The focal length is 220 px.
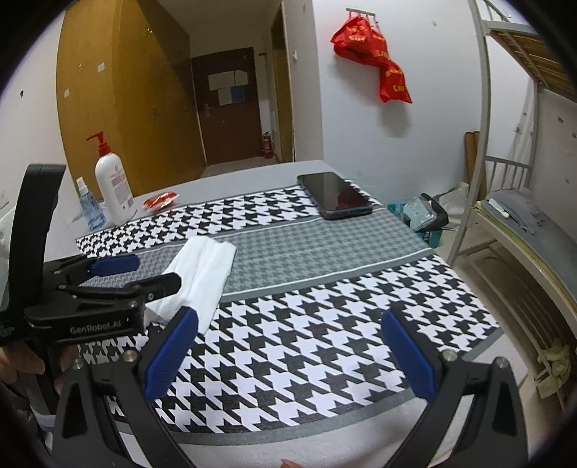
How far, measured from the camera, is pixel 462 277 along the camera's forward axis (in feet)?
3.476

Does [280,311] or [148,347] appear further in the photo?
[280,311]

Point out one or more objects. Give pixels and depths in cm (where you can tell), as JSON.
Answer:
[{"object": "mat", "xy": [325, 323], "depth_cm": 16.8}, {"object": "black phone", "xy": [334, 194], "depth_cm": 33.2}, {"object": "white pump bottle", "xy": [113, 186], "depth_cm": 31.3}, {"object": "blue spray bottle", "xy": [88, 208]}, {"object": "red packet", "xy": [160, 199], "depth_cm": 36.6}, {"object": "metal bunk bed", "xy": [484, 108]}]

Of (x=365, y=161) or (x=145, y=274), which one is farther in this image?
(x=365, y=161)

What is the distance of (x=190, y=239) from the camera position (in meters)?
0.246

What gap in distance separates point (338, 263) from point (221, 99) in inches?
150.50

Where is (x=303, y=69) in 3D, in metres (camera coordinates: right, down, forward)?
(0.100, -1.219, 1.171)

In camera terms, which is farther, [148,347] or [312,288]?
[312,288]

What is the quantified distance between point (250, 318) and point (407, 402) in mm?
140

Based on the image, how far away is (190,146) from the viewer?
264.5 cm

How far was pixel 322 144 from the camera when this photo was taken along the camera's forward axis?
3.996 ft

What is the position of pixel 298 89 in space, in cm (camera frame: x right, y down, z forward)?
(7.6, -121.3, 140.6)

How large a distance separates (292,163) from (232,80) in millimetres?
3485

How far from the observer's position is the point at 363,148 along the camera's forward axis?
126.1 cm

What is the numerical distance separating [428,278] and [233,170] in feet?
10.837

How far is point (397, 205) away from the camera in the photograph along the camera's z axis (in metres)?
1.503

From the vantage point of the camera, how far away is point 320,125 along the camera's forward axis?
118.1 centimetres

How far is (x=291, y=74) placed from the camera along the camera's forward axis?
1.499 m
